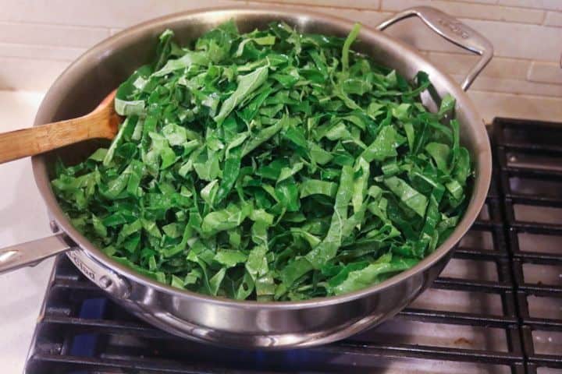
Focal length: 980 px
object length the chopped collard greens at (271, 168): 11.8 inches
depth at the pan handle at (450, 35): 31.0 inches
